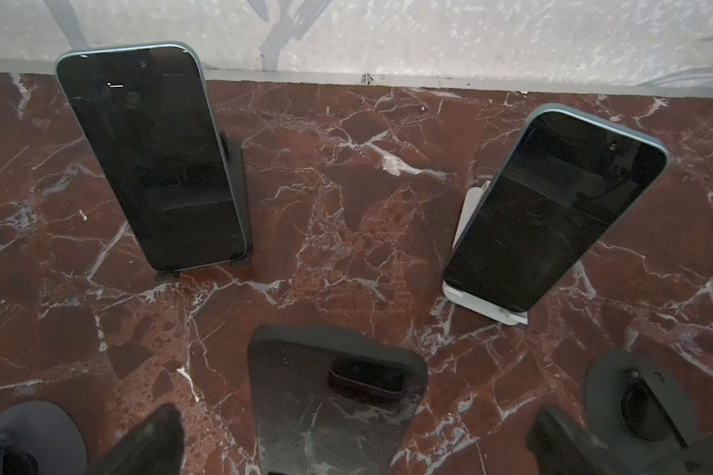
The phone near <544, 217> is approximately 72mm in width.
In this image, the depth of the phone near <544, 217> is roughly 217mm.
